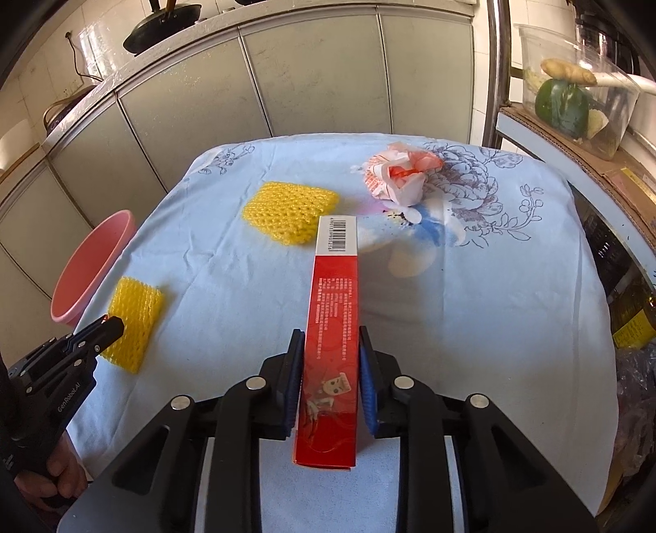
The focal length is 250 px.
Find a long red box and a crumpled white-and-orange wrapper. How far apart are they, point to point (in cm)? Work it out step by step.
Long red box: at (334, 328), depth ≈ 11.0 cm
Crumpled white-and-orange wrapper: at (398, 176), depth ≈ 18.2 cm
Gap in the image plane ≈ 11.1 cm
Depth gap = 18.2 - 11.0 = 7.2 cm
Distance = √(gap in the image plane² + depth gap²) = √(11.1² + 7.2²) = 13.2 cm
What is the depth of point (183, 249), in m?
0.231
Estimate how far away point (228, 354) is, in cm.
15.5
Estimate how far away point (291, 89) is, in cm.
59.2
